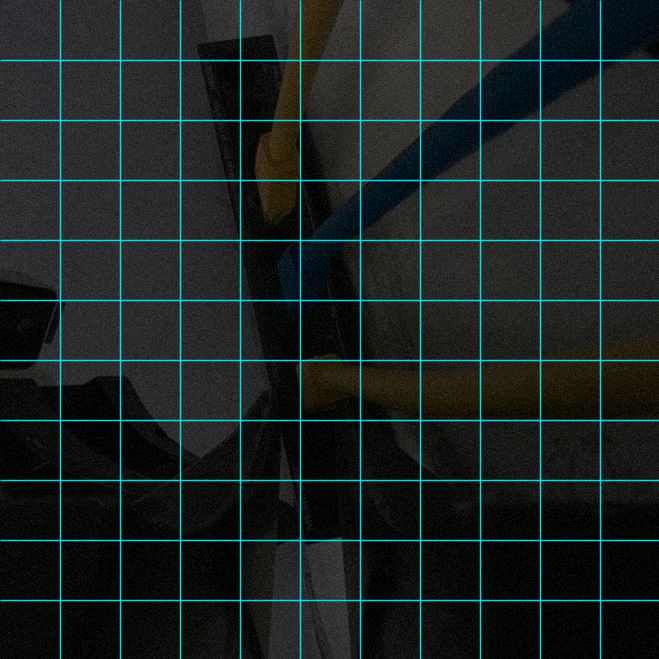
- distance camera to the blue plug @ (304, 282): 13.7 cm
